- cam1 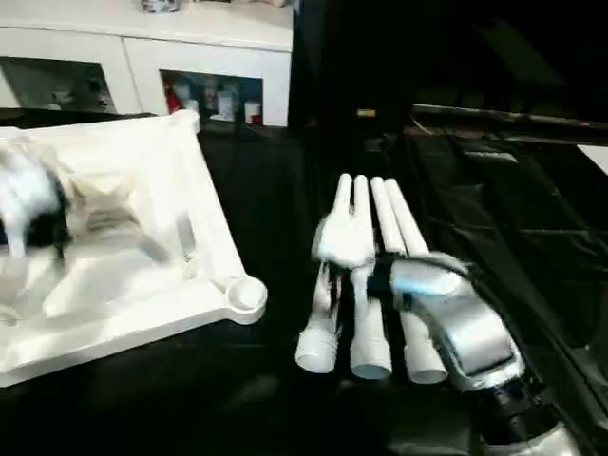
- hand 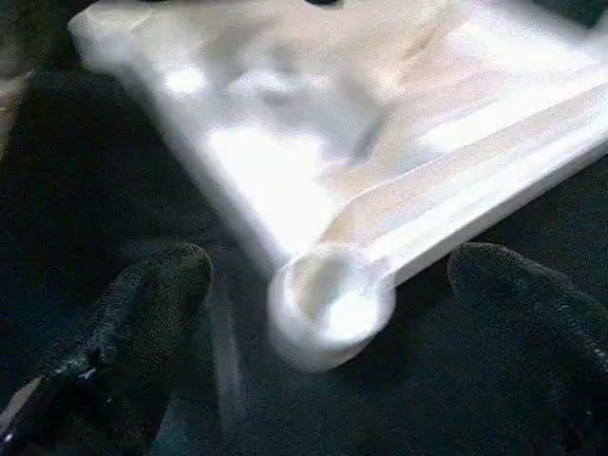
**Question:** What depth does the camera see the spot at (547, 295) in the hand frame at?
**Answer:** 0.070 m

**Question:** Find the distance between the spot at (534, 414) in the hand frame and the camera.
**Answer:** 0.068 m

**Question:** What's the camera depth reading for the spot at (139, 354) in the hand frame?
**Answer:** 0.067 m

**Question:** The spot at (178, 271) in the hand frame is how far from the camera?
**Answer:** 0.080 m

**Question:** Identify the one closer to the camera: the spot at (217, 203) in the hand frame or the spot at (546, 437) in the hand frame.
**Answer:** The spot at (546, 437) in the hand frame

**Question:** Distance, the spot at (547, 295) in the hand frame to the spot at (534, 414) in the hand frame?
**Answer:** 0.021 m

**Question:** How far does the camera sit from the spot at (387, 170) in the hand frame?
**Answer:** 0.263 m

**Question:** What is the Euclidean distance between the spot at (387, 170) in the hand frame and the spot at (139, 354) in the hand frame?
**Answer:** 0.223 m

